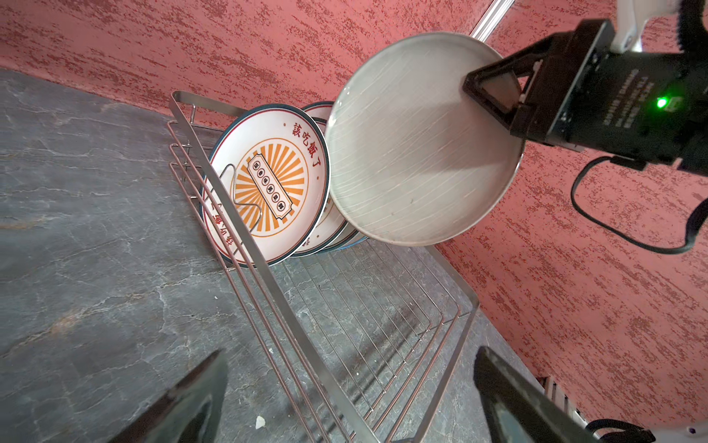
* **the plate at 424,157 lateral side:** Right
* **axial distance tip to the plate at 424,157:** 192 mm
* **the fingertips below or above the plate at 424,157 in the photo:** Below
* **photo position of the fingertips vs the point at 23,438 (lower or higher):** Higher
